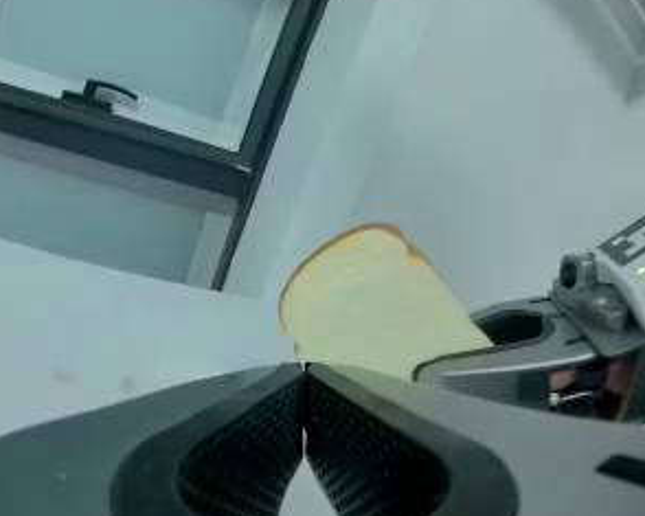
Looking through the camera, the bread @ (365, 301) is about 0.200 m away.
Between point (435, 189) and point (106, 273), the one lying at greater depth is point (435, 189).
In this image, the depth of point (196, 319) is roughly 0.459 m.
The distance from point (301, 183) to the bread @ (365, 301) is 0.373 m.
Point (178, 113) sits 0.684 m from the camera.
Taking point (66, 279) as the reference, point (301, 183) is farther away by 0.141 m.
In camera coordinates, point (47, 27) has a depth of 0.476 m.
